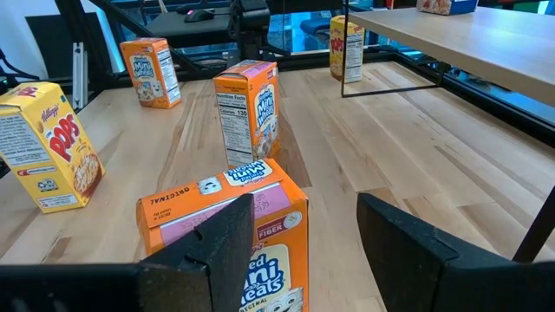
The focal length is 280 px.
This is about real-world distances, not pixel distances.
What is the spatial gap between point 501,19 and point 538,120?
166 mm

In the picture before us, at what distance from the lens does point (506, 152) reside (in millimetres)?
361

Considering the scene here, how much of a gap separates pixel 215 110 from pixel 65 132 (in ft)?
0.838

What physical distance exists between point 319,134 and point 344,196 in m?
0.140

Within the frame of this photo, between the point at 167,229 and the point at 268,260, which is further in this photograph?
the point at 268,260

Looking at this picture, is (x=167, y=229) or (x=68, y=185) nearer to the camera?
(x=167, y=229)

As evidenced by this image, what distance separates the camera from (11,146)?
0.859ft

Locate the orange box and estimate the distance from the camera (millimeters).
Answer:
[283,242], 135 millimeters

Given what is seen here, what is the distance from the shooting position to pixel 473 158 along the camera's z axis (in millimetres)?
354

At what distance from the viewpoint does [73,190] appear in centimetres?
30.0

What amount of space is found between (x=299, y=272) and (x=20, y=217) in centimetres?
33.7

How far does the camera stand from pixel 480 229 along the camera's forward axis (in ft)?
0.852

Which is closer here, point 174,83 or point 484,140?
point 484,140

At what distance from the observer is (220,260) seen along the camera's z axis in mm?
67

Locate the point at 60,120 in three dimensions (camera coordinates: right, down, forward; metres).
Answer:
(-0.240, -0.039, 0.298)

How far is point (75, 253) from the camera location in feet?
0.859

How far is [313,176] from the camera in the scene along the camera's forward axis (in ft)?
1.121

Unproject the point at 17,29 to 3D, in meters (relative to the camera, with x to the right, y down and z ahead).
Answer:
(-2.714, -1.292, 2.843)
